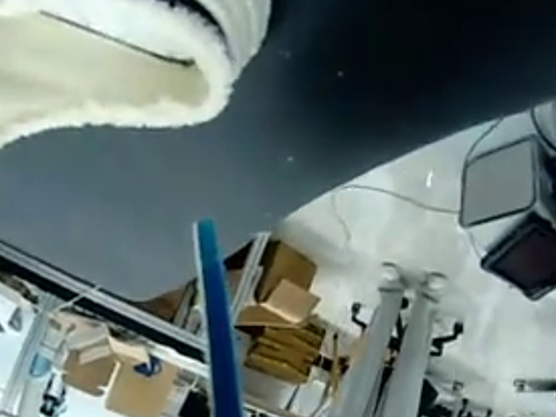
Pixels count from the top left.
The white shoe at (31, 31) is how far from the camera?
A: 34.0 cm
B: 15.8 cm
B
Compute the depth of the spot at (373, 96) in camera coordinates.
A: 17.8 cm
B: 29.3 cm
A
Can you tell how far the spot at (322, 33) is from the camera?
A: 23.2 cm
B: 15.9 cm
B
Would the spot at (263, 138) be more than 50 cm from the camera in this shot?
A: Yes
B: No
B
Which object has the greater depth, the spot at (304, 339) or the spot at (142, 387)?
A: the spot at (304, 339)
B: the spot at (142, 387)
A
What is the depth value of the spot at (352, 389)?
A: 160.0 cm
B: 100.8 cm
A
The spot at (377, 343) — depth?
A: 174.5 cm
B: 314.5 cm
A
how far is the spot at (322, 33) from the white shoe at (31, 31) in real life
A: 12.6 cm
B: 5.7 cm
A
